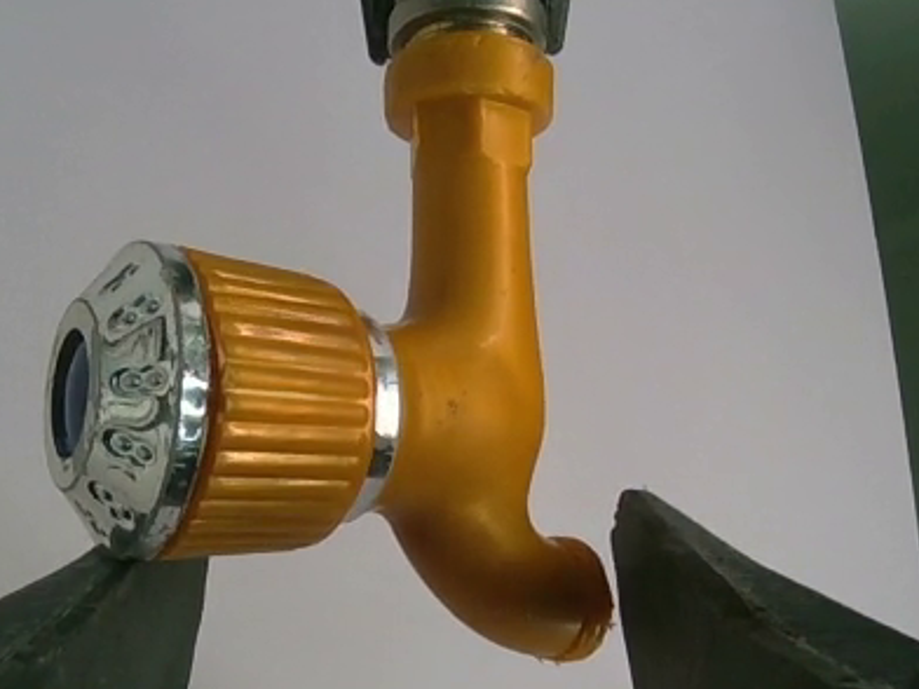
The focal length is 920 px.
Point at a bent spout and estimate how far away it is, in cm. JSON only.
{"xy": [467, 90], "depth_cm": 14.2}
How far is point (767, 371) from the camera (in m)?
0.83
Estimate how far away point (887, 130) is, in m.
1.64
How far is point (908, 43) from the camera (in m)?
1.69
